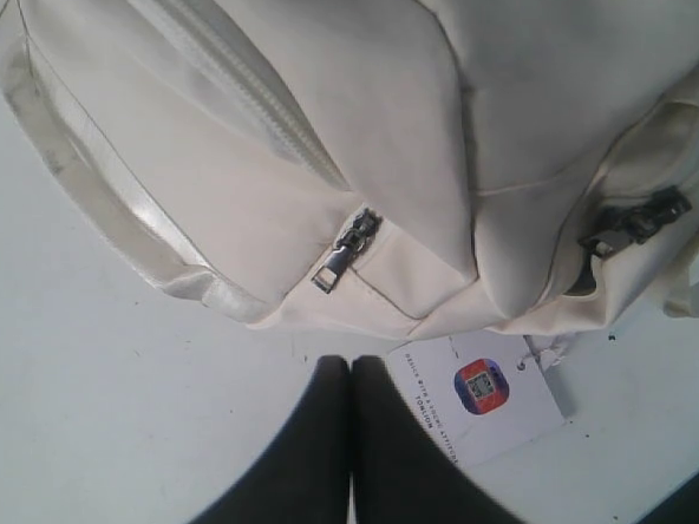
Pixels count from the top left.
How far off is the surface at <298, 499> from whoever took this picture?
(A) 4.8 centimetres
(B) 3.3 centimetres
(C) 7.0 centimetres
C
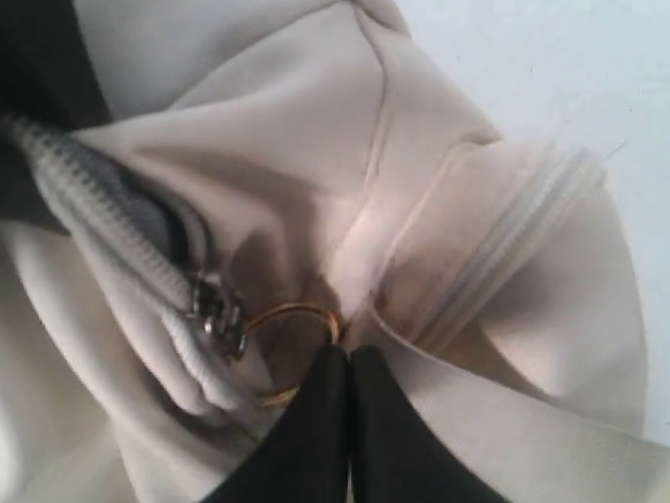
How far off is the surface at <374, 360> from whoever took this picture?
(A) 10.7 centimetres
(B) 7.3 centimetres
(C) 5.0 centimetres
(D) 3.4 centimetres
A
